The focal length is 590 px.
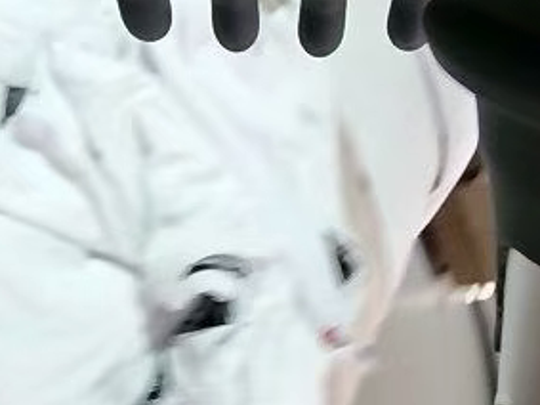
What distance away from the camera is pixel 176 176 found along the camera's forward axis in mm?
329

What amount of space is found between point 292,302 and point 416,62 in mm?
621

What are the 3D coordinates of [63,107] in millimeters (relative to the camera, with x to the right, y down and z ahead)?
(-99, -46, 291)

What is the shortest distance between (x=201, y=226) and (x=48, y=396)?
0.111 m

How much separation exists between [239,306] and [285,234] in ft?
0.210

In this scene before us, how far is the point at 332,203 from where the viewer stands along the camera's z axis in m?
0.471

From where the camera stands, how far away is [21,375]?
0.265m

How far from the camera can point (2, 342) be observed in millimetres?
261

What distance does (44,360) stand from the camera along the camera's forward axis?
0.272 meters

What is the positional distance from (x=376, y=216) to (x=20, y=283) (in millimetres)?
414

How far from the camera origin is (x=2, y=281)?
0.265 meters

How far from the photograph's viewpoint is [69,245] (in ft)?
0.967

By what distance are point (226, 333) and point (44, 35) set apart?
0.180 metres

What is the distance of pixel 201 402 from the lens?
31.5 cm

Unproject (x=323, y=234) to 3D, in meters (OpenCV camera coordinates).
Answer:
(0.038, 0.021, 0.413)

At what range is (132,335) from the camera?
1.006ft

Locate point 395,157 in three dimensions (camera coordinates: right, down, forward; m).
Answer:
(0.151, -0.054, 0.708)
